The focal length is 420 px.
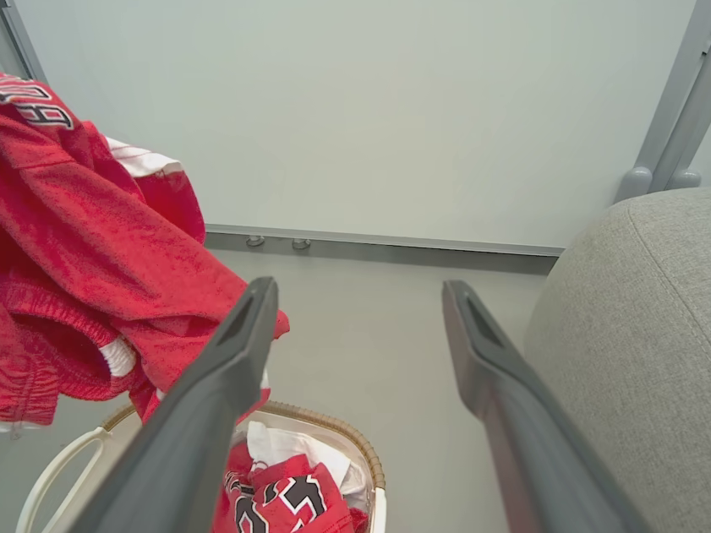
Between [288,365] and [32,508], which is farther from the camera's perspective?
[288,365]

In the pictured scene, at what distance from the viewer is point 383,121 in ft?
2.057

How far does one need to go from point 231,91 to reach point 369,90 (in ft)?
0.709

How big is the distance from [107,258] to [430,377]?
0.515m

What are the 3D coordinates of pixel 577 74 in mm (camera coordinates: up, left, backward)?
(257, -298, -548)

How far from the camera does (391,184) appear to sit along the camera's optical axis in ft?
2.275

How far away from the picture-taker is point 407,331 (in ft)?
2.257

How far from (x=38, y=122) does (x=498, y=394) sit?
20.9 centimetres

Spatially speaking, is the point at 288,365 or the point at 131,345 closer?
the point at 131,345

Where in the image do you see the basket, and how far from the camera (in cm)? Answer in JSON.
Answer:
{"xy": [344, 426], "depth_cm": 40.3}

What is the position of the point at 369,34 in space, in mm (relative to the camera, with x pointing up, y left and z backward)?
(316, -20, -552)

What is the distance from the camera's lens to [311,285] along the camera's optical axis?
2.563ft

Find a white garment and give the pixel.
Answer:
(289,448)

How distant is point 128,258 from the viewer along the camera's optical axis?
18.8 centimetres

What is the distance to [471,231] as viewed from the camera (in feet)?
2.390

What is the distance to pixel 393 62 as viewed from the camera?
0.572 metres

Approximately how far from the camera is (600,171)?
62.4cm

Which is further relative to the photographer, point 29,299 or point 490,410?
point 29,299

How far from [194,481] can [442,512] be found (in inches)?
19.72
